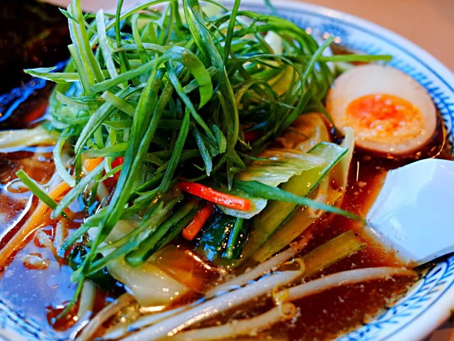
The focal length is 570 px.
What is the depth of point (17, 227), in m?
0.217
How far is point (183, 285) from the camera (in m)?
0.197
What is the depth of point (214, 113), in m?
0.203
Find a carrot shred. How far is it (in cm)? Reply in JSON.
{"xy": [22, 234], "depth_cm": 21.3}
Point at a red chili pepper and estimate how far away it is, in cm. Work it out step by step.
Location: (216, 196)
Edges: (178, 184), (250, 207)
Apparent size = √((250 - 178)² + (207 - 184)²) = 76 px
Actual size ≈ 2.7 cm
Distance = focal length · actual size / apparent size = 570 · 2.7 / 76 = 20.2 cm
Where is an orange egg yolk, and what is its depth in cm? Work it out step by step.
Location: (384, 118)
Edges: (346, 113), (423, 122)
Apparent size = √((423 - 346)² + (122 - 113)²) = 78 px
Actual size ≈ 3.4 cm
Distance = focal length · actual size / apparent size = 570 · 3.4 / 78 = 24.8 cm
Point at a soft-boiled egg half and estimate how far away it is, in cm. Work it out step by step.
Location: (383, 109)
Edges: (333, 86), (434, 133)
Apparent size = √((434 - 333)² + (133 - 86)²) = 111 px
Actual size ≈ 5.0 cm
Distance = focal length · actual size / apparent size = 570 · 5.0 / 111 = 25.7 cm
